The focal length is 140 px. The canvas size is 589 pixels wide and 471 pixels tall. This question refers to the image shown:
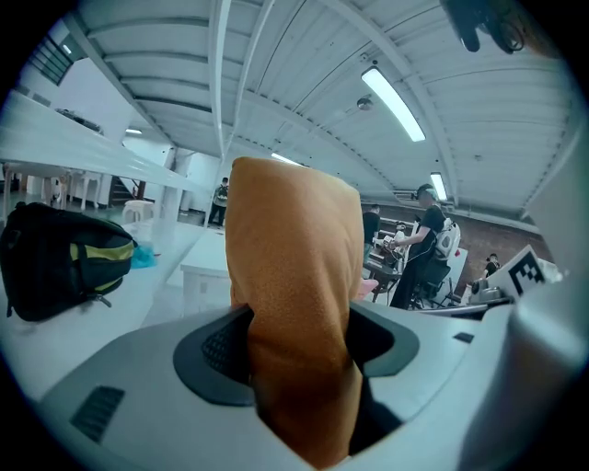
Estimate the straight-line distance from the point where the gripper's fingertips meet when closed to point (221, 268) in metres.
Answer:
0.390

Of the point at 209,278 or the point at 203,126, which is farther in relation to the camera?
the point at 203,126

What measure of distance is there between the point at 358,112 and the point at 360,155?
1.300m

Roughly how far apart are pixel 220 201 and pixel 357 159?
3.850 meters

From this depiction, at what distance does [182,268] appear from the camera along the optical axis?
0.354m

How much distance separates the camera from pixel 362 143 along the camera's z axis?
7.867 feet

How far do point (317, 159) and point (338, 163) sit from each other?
0.630 meters

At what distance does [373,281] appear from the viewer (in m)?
1.257

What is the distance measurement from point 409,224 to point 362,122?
10.856ft

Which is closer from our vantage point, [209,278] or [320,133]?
[209,278]

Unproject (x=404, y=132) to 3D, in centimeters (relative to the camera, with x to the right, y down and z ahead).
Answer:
(179.1, -165.2, 161.1)

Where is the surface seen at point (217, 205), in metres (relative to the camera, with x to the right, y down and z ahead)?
(-2.333, -0.848, 3.833)

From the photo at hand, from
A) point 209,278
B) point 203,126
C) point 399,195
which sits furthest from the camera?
point 399,195

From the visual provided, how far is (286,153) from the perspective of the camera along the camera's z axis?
3878mm

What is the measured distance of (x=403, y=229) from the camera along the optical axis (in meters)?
2.652

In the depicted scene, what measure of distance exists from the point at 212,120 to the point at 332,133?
259.0 centimetres

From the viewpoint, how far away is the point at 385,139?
6.535 ft

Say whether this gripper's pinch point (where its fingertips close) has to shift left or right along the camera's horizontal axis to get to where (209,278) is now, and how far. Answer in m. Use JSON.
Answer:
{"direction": "left", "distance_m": 0.292}

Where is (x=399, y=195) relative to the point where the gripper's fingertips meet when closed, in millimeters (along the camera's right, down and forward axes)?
(3289, -1255, 3566)

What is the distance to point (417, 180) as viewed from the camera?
273.6 centimetres

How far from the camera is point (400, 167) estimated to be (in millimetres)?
2604

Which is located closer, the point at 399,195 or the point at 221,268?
the point at 221,268

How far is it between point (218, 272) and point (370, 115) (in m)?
2.695

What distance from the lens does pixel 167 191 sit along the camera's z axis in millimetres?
1192

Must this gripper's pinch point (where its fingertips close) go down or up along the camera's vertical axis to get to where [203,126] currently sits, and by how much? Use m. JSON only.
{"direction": "up", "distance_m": 0.762}

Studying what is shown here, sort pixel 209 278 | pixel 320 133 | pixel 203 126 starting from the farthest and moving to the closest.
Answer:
pixel 320 133 → pixel 203 126 → pixel 209 278

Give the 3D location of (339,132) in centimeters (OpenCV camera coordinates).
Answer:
(87.2, -199.3, 231.9)
